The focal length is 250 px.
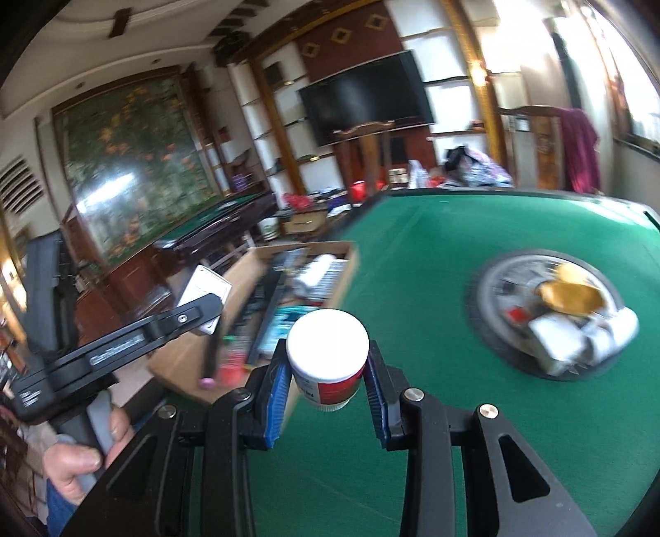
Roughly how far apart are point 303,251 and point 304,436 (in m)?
0.290

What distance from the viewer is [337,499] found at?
0.445 feet

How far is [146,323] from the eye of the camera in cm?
10.9

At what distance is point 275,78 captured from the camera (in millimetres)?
2159

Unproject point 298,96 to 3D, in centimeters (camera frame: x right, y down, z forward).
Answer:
(-31.6, -197.5, 221.7)

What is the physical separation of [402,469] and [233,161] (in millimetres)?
3725

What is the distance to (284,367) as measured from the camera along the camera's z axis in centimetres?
9.6

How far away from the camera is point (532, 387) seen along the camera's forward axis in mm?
150

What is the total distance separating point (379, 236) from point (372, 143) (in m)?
0.764

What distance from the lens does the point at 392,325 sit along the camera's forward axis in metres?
0.278

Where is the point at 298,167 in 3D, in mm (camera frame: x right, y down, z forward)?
(-344, -1320, 2772)

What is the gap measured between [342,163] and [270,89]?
4.195ft

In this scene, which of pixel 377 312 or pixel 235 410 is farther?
pixel 377 312

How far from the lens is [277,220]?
10.010 feet

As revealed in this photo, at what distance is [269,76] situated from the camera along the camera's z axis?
7.099 feet

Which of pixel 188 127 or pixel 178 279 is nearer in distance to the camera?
pixel 178 279

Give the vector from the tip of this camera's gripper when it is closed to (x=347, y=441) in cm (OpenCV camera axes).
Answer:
(1.5, 9.6, 4.9)

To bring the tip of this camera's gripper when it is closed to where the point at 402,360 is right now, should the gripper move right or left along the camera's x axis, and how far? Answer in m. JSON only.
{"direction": "right", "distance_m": 0.072}

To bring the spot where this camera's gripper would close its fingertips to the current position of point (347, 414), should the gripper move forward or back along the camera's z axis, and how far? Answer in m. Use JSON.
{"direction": "forward", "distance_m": 0.072}

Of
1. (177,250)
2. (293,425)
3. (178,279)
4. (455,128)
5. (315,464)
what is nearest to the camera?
(315,464)

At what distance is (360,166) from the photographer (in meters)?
2.413

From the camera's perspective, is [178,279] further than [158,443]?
Yes

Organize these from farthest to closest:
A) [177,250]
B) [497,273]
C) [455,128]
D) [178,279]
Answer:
[178,279] → [455,128] → [177,250] → [497,273]

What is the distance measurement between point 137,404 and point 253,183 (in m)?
3.444

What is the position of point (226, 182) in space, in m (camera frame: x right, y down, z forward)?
(-1.384, -1.337, 3.112)

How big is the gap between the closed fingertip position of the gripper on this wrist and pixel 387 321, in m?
0.172

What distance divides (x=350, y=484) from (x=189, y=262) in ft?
5.236
